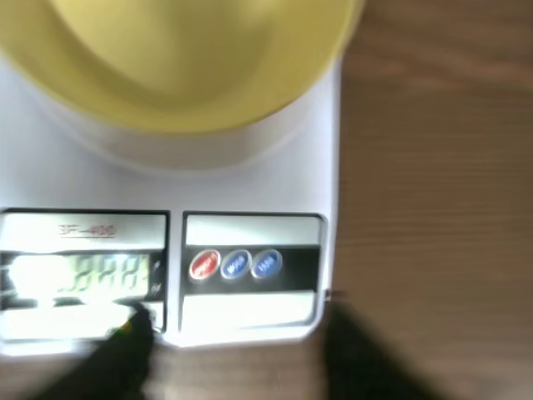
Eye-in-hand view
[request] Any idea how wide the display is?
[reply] Roughly 1.9 cm.
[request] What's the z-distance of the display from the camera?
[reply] Roughly 15.9 cm.
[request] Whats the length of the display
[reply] Roughly 5.4 cm.
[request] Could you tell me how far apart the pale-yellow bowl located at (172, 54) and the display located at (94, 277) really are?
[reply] Roughly 9.6 cm.
